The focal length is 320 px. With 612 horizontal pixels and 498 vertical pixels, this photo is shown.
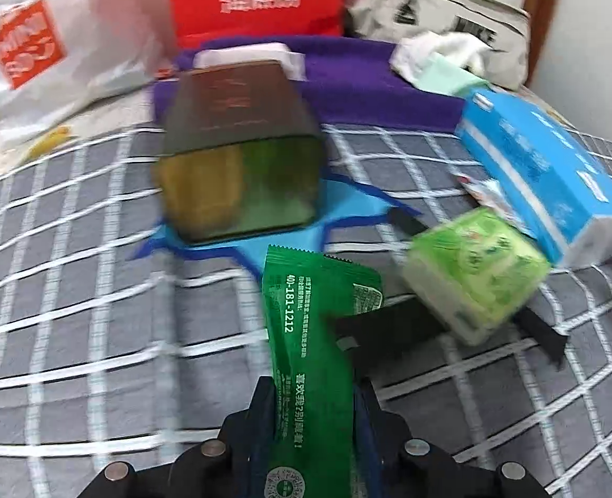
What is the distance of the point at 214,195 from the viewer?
15.1 cm

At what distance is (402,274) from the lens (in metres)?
0.16

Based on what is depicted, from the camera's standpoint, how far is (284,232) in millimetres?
179

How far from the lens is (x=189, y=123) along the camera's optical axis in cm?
14.3

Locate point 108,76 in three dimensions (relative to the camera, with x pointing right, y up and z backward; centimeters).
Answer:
(-23.0, 21.6, -29.3)

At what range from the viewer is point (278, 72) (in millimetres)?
190

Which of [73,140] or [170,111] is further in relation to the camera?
[73,140]

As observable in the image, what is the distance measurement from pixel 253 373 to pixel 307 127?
10.9 cm

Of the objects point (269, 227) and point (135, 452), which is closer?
point (135, 452)

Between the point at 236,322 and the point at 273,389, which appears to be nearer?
the point at 273,389

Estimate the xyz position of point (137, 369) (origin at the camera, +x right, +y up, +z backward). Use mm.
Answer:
(-75, -49, -121)

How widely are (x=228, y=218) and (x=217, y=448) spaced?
4.68 inches

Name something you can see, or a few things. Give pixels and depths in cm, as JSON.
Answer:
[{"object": "green sachet", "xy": [314, 392], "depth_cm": 10.9}, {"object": "black strap", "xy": [393, 331], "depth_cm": 13.2}, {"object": "grey checked bedspread", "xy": [56, 350], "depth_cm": 12.5}, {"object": "light-green tissue pack", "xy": [474, 276], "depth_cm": 13.0}]

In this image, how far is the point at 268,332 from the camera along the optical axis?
129 millimetres

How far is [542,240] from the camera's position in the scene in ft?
0.60

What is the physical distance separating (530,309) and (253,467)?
0.16m

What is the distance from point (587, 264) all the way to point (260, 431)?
24.6cm

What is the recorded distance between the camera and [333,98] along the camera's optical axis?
0.24 m
